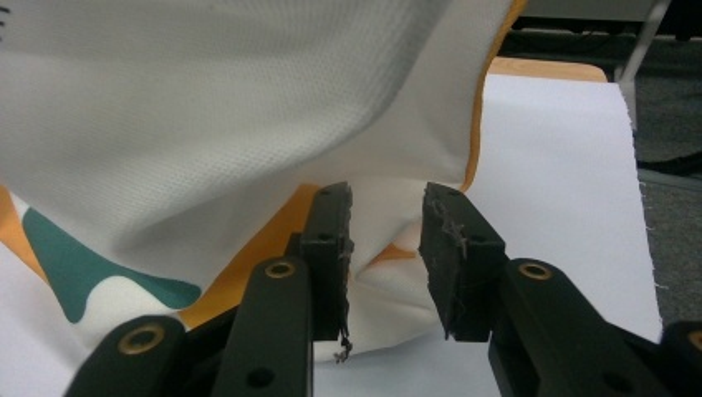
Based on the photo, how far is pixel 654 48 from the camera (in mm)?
1632

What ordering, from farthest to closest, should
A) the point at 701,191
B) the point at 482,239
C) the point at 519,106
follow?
the point at 701,191, the point at 519,106, the point at 482,239

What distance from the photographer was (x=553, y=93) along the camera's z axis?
33.1 centimetres

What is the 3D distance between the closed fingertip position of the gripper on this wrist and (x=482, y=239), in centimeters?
4.2

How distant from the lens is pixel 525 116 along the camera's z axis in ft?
1.023

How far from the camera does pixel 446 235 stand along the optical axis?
3.28 inches

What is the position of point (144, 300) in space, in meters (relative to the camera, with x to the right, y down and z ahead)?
(-0.077, 0.038, 0.134)

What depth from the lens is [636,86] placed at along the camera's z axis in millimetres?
1432

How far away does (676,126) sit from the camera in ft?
4.047

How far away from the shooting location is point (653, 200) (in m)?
1.034

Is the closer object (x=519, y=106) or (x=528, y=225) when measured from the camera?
(x=528, y=225)

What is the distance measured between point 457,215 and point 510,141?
0.238 m

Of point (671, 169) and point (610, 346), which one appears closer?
point (610, 346)

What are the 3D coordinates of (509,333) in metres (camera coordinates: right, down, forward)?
(0.030, 0.026, 0.069)

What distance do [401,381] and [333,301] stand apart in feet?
0.404

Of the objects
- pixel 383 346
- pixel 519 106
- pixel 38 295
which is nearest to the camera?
pixel 383 346

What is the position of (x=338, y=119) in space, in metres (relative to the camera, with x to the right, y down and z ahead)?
(-0.003, -0.016, 0.076)

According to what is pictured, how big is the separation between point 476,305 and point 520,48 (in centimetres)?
199.6

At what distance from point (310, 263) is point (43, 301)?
0.782 feet

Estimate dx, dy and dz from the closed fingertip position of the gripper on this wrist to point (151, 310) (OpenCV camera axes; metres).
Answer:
(-0.083, 0.035, 0.021)

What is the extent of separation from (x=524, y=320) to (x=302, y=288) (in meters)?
0.038

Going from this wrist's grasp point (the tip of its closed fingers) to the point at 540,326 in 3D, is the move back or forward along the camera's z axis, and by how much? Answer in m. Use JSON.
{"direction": "back", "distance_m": 0.057}

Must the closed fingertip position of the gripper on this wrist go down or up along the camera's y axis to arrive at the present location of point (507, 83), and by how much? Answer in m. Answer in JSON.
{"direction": "up", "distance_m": 0.119}

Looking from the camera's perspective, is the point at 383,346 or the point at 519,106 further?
the point at 519,106

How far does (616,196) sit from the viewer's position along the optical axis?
237 mm

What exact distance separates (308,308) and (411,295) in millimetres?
129

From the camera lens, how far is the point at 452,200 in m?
0.092
